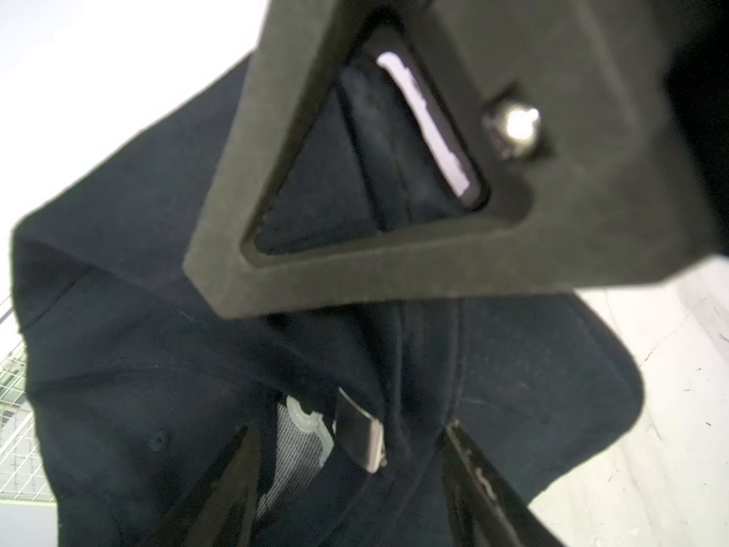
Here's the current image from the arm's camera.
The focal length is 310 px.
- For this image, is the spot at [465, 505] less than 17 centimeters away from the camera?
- yes
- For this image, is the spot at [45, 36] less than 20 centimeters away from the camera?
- no
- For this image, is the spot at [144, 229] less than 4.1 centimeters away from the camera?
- no
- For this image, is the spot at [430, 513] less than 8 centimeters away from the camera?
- no
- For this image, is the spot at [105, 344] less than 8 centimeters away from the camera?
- no
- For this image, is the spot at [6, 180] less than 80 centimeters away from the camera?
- yes
